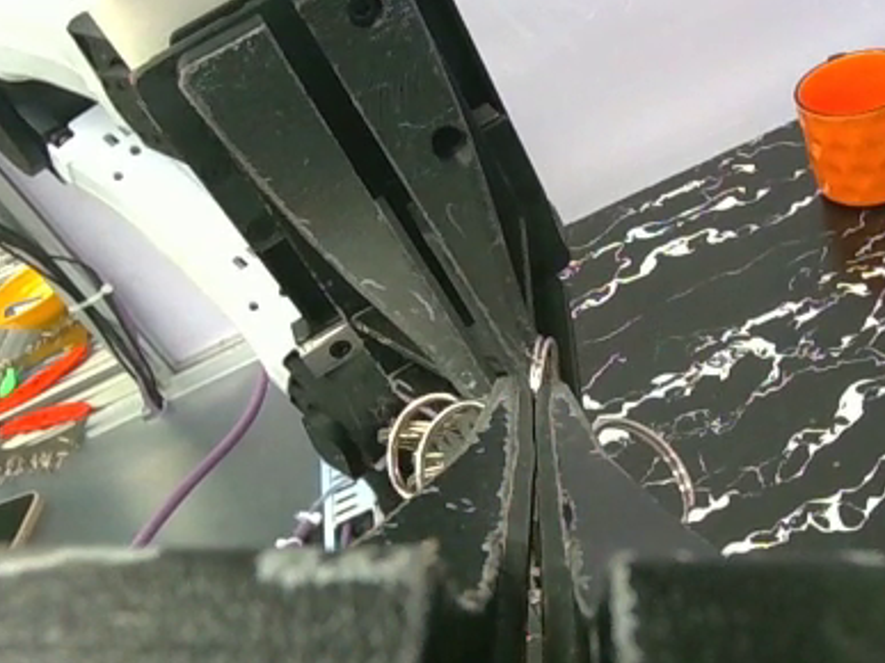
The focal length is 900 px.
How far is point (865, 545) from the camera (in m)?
0.46
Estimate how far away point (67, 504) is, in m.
0.75
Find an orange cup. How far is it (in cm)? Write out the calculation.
Pixel: (863, 101)
Edge pixels: (854, 54), (875, 203)
Apparent size = sqrt((875 - 854)^2 + (203 - 54)^2) = 150 px
Physical size ≈ 11.2 cm
Depth = focal length * physical size / apparent size = 900 * 11.2 / 150 = 67.2 cm
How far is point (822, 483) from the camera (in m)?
0.50
